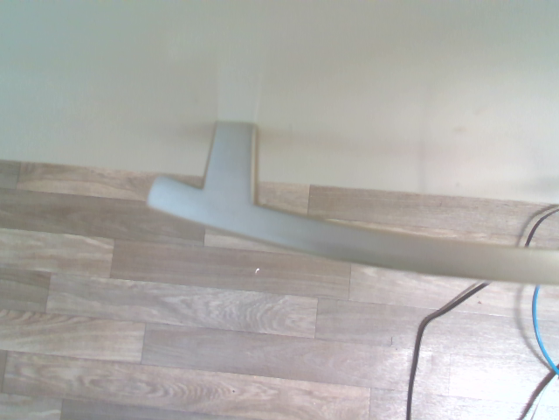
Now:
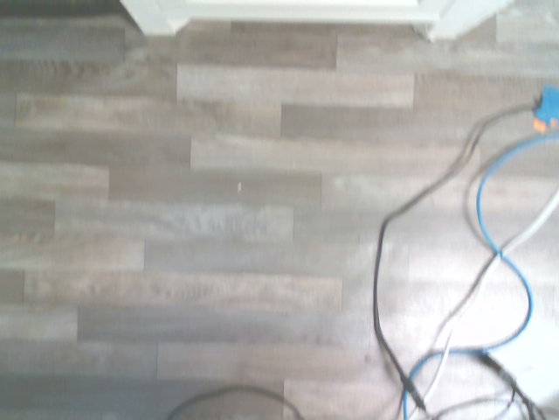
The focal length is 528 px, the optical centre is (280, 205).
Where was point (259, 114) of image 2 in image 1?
[285, 190]
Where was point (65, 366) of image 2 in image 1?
out of view
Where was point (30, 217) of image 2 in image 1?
[21, 291]
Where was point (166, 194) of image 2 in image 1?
[174, 274]
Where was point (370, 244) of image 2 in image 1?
[405, 348]
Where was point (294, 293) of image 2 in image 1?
[313, 401]
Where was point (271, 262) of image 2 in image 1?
[287, 362]
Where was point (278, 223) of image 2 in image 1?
[298, 316]
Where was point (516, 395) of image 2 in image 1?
out of view
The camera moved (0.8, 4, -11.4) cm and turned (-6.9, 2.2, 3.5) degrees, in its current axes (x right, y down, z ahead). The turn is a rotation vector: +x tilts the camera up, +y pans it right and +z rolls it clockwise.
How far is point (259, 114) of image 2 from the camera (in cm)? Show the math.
Same point in image 1: (285, 190)
Lens distortion: small
Corrected for the turn = (285, 190) rotated by (6.9, -2.2, -3.5) degrees = (262, 126)
Shift in y = 126 - 114 = 12 px
Pixels from centre = 126 - 205 = -79 px
Depth = (focal length * move down - pixels from centre * move ahead) / shift = (528 * 4 - (-79) * (-11.4)) / 12 = (2112 - 900.6) / 12 = 1211.4 / 12 = 101.0 cm
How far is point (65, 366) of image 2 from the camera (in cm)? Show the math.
Same point in image 1: out of view, so can't triangulate
Estimated depth ≈ 100.1 cm
